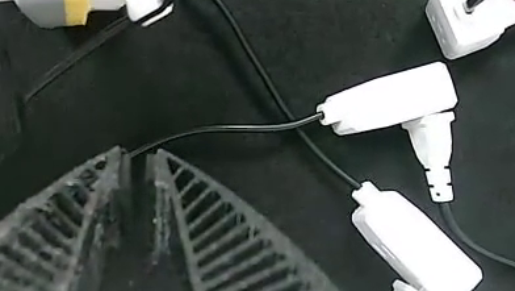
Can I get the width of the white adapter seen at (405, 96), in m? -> Approximately 0.021 m.
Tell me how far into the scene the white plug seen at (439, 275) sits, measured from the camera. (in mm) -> Roughly 243 mm.
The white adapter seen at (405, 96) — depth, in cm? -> The white adapter seen at (405, 96) sits about 26.0 cm away.
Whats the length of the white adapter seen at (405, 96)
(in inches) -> Best guess, 2.3 in.
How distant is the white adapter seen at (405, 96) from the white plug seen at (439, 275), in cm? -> Close to 7.4 cm.
